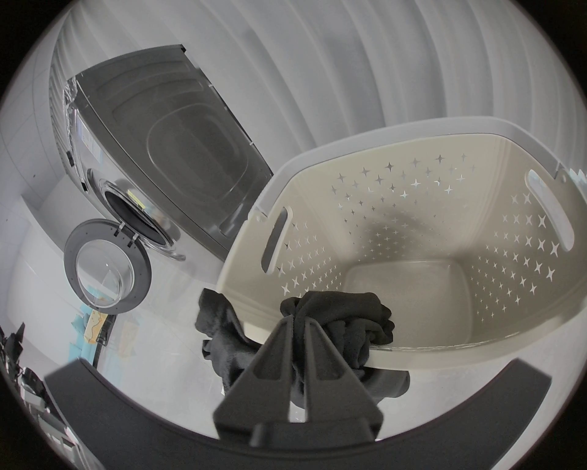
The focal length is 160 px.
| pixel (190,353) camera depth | 52.4 centimeters |
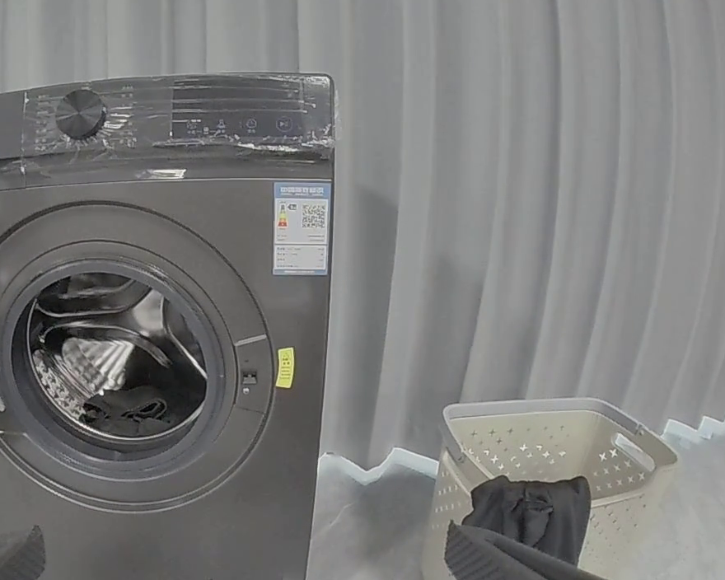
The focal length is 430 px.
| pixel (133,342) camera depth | 76.3 centimeters |
